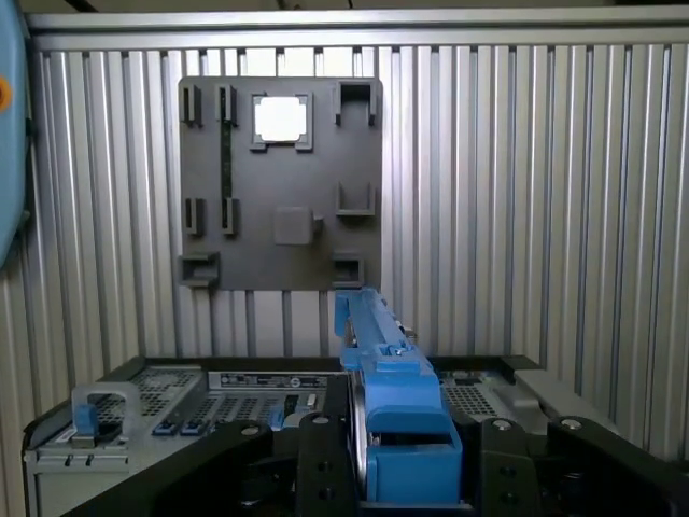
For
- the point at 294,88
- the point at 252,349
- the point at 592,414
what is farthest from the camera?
the point at 252,349

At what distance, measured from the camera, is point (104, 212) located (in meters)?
0.444

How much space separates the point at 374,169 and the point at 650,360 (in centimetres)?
36.9

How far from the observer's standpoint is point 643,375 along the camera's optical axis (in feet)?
1.515

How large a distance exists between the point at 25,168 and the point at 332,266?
321 mm

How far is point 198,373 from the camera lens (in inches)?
17.05

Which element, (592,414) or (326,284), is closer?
(592,414)

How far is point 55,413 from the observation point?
31.0 cm

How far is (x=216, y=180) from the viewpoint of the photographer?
43.3 centimetres

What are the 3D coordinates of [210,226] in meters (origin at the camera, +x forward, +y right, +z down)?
(0.438, -0.142, -0.036)

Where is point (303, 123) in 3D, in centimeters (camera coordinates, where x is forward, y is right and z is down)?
(41.9, -4.3, -13.7)

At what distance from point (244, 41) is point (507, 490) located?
18.21 inches

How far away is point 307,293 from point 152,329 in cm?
17.3

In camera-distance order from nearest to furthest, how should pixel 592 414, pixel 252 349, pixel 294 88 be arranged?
pixel 592 414
pixel 294 88
pixel 252 349

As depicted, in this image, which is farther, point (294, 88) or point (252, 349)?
point (252, 349)

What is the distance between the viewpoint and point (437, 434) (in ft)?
0.329

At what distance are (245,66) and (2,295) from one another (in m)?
0.359

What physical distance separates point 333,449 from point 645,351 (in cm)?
50.0

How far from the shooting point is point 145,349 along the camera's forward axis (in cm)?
45.6

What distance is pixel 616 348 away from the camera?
18.04 inches

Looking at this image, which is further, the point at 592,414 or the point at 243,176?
the point at 243,176

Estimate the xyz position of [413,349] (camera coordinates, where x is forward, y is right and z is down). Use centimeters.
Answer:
(12.7, 2.0, 2.7)

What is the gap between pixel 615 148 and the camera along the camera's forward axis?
1.441 ft
